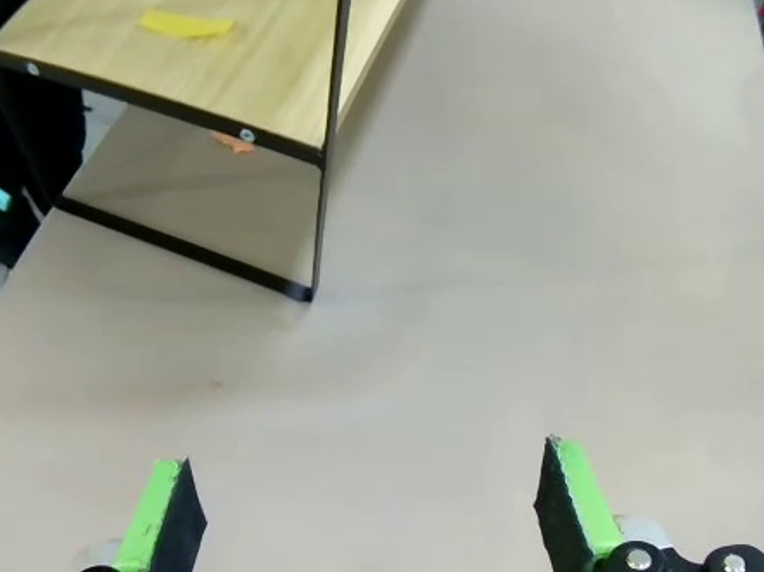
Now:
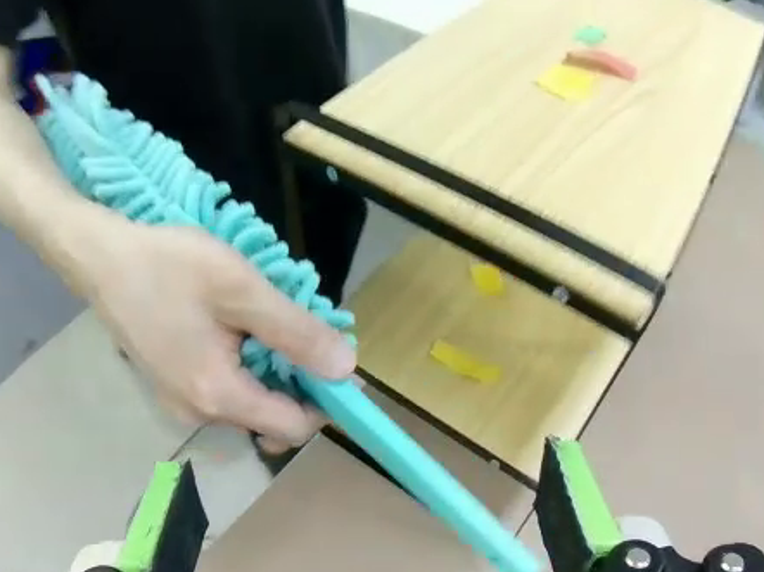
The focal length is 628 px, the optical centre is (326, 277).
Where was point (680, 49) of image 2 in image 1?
out of view
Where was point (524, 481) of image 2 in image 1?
[292, 150]
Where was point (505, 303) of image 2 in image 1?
out of view
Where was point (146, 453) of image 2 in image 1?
out of view
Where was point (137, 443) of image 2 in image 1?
out of view
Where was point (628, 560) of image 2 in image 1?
on the gripper
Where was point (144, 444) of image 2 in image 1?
out of view
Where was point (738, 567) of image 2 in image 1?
on the gripper
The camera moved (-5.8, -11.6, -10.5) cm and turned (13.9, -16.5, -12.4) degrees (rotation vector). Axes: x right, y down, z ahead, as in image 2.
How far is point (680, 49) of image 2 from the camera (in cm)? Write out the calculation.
Match in image 1: out of view, so can't triangulate
Depth by eye ≈ 37.4 cm
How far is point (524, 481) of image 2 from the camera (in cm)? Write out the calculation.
Match in image 1: (292, 150)
Lens distortion: too large to triangulate
Depth by eye ≈ 38.1 cm
